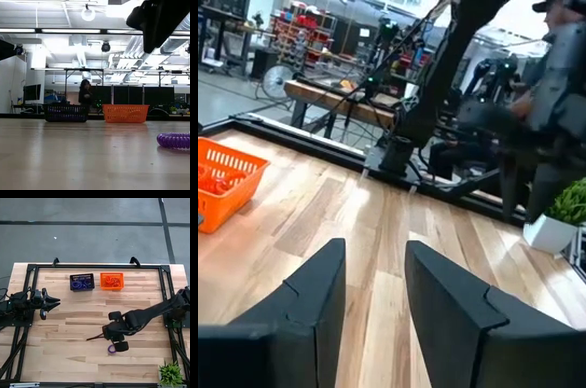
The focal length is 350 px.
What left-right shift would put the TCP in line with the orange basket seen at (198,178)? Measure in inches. Left: 8.4 in.
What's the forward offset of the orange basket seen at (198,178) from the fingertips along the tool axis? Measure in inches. 13.6 in.
